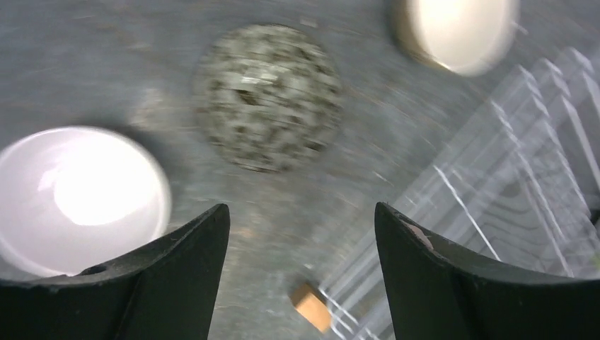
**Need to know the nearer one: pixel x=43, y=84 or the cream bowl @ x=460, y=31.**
pixel x=43, y=84

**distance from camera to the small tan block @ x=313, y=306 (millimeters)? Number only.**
330

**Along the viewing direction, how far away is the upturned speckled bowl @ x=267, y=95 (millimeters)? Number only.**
286

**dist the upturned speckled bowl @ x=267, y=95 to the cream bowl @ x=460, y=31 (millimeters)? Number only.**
211

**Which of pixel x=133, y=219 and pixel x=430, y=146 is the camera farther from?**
pixel x=430, y=146

